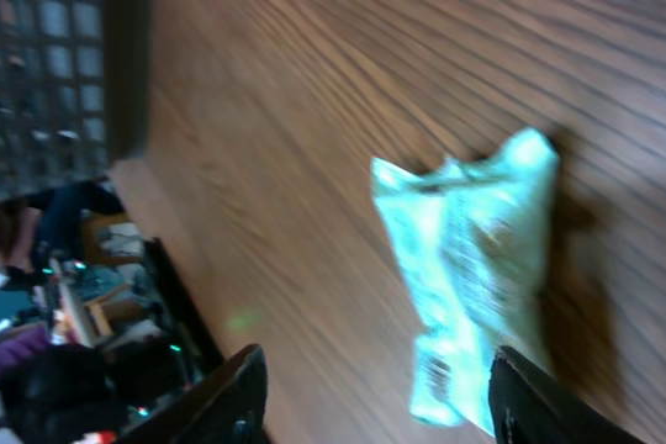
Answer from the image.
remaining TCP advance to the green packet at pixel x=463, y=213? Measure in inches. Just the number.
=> 2
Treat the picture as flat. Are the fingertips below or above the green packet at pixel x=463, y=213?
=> Below
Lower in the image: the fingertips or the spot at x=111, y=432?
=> The spot at x=111, y=432
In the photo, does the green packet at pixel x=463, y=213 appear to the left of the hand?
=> Nope
